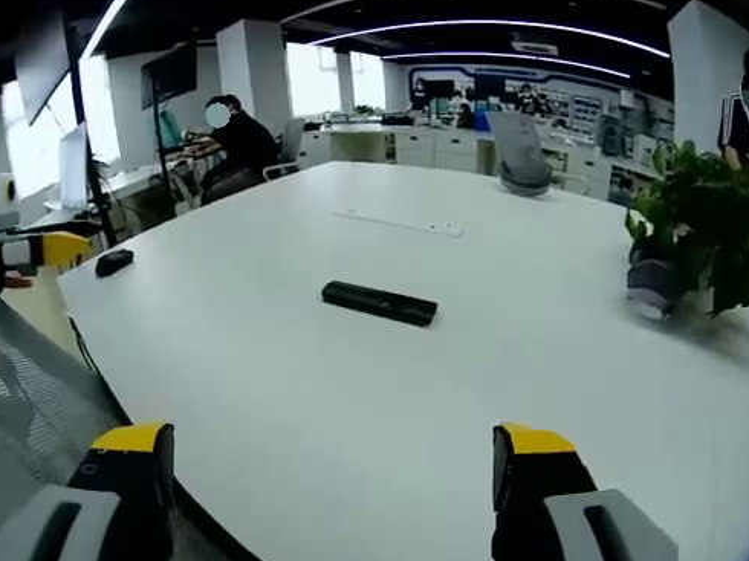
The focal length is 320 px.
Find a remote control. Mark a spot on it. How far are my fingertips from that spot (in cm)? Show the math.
Where the fingertips would meet: at (359, 415), depth ≈ 12.8 cm
Remote control: at (378, 303), depth ≈ 39.8 cm
Forward = object depth - fingertip depth = 39.8 - 12.8 = 27.0 cm
Right of the fingertips ≈ 4.5 cm
Down from the fingertips ≈ -3.1 cm
Distance = √(forward² + right² + down²) = √(27.0² + 4.5² + (-3.1)²) = 27.5 cm
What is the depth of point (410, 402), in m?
0.278
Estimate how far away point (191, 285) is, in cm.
50.9
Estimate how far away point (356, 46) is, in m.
4.846
